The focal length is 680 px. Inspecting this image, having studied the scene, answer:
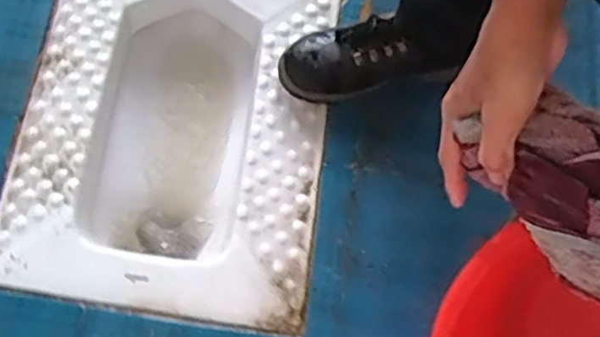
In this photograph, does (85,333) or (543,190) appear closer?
(543,190)

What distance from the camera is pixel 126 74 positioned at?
3.019 feet

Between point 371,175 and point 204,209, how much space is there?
24.4 centimetres

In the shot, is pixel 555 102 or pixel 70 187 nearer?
pixel 555 102

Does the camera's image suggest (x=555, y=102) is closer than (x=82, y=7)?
Yes

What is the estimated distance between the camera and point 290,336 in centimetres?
78.2

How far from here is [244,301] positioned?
79.0cm

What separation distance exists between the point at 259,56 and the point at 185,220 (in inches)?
9.73

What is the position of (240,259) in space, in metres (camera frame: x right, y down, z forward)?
(-0.073, 0.110, 0.809)

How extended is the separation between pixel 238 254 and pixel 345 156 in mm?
182

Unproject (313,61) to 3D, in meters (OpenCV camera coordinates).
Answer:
(0.015, -0.132, 0.837)

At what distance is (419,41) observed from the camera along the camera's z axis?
84.5cm

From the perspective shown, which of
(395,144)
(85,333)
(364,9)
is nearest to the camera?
(85,333)

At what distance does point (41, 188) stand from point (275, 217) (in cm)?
29.0

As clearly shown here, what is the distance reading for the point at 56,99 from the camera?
2.769 ft

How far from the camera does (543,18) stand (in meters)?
0.427

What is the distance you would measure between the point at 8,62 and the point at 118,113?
0.521 feet

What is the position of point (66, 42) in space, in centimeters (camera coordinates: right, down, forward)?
(-31.1, -16.8, 87.3)

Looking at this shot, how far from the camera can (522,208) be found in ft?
1.458

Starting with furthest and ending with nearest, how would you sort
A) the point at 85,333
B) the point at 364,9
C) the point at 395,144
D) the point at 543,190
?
the point at 364,9, the point at 395,144, the point at 85,333, the point at 543,190

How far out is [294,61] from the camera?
839 mm

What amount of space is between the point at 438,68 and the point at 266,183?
0.826 ft

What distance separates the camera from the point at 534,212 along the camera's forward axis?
1.446ft
